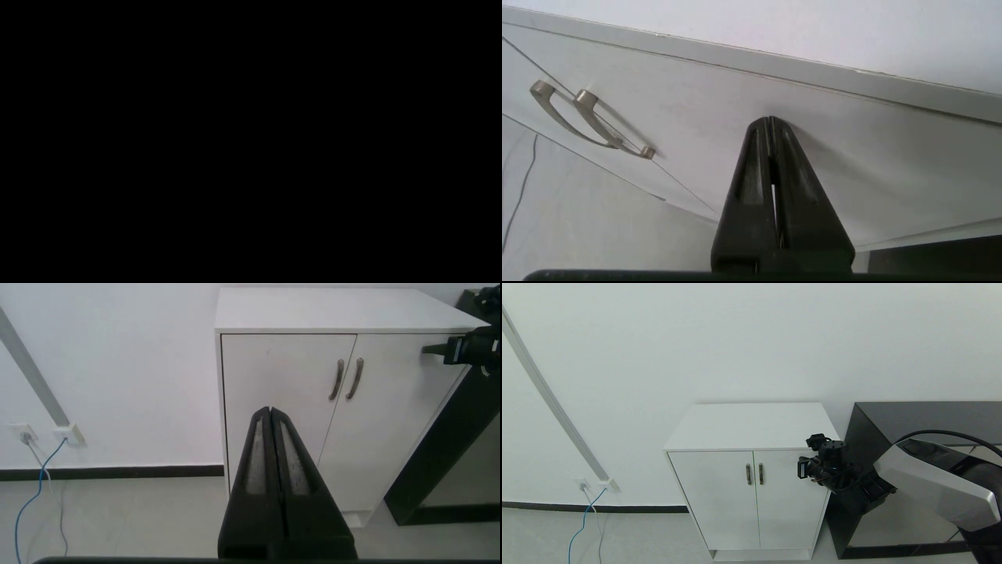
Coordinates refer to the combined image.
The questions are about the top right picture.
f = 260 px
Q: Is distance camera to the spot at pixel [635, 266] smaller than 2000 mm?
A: Yes.
